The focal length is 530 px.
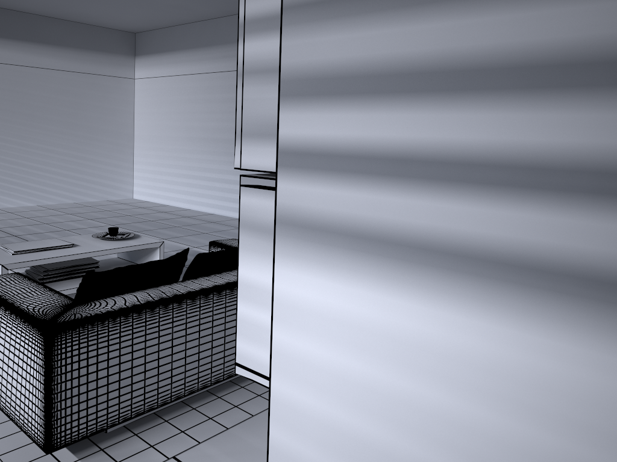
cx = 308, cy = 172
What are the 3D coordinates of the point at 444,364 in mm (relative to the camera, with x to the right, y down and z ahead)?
(148, 211, 579)

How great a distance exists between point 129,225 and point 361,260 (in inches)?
272

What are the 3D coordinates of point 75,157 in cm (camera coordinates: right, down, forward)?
(-398, -24, 905)

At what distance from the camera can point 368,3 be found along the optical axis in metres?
0.63

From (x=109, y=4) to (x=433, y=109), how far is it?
795 centimetres

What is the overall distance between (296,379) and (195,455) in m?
1.66

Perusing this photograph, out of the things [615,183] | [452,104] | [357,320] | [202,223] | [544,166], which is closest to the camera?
[615,183]

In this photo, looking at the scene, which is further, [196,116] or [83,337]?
[196,116]

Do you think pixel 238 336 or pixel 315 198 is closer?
pixel 315 198

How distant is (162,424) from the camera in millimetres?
2302

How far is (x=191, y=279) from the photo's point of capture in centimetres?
262

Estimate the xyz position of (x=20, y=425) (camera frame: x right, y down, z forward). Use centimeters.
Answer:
(-114, 100, 210)

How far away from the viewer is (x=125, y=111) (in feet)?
31.8

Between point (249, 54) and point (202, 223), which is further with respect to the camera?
point (202, 223)

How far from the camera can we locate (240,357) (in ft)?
3.54

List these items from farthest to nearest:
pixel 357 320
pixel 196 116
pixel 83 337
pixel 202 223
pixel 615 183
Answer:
pixel 196 116
pixel 202 223
pixel 83 337
pixel 357 320
pixel 615 183

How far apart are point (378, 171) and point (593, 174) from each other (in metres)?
0.23

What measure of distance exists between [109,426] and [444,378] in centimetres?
198

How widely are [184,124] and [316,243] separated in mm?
8442

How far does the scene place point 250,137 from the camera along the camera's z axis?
1043 millimetres

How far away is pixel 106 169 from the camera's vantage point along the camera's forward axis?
9503mm

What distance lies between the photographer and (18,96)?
8307mm

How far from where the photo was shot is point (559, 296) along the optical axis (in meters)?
0.50
